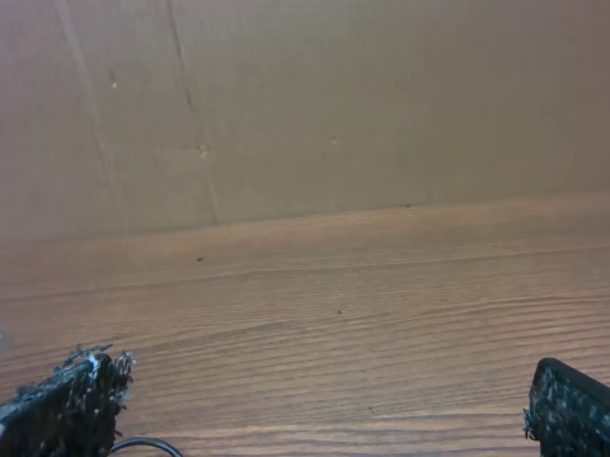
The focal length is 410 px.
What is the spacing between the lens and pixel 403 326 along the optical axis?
0.38 m

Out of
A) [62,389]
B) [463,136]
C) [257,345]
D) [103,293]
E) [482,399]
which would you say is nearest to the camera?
[62,389]

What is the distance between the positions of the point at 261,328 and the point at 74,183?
1.369ft

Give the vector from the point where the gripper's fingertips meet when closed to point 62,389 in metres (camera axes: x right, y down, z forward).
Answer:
(-0.049, -0.006, -0.018)

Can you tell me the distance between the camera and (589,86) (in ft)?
1.75

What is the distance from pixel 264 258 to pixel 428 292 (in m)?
0.21

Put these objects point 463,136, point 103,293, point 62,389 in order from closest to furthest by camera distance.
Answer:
1. point 62,389
2. point 103,293
3. point 463,136

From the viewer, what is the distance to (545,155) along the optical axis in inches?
22.64

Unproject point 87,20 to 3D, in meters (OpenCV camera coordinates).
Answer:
(-0.280, -0.268, 0.547)

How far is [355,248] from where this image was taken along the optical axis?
0.52 meters

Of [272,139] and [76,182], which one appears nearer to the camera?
[272,139]

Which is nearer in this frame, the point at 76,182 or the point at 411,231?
the point at 411,231

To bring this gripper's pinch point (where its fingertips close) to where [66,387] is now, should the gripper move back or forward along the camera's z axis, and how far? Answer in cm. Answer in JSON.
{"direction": "back", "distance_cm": 1.7}

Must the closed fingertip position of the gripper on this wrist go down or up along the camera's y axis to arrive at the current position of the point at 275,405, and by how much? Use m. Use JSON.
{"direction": "down", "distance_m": 0.102}

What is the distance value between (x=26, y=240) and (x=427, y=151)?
644mm

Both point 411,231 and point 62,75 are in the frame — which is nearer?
point 411,231

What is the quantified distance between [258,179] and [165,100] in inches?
6.54

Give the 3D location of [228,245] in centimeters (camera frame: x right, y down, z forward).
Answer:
(-10.5, 2.4, 58.1)

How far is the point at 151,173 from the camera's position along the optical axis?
2.056 ft

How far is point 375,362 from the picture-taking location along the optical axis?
1.123 feet

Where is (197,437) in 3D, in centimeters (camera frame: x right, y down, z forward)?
(-7.7, 15.2, 30.4)

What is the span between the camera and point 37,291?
21.07 inches

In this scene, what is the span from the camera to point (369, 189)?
24.22 inches

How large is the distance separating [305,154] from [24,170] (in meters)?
0.42

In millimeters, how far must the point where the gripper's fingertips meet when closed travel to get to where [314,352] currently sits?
280

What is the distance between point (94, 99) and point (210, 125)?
6.34 inches

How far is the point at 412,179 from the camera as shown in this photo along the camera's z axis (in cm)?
60.4
